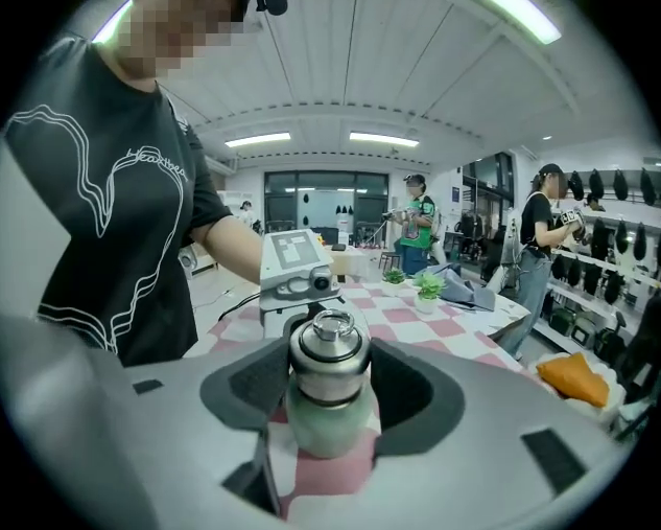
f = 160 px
The steel lid at pixel (328, 352) lies at a distance from the spot at pixel (383, 132) of about eleven feet.
The z-distance from the camera to the spot at pixel (383, 132) is eight feet.
Behind the steel lid at pixel (328, 352), at a greater camera distance, sits the spot at pixel (220, 298), by six feet.
The spot at pixel (398, 157) is at a depth of eleven feet.
Relative to the camera, the spot at pixel (450, 220) sits at a depth of twelve feet.
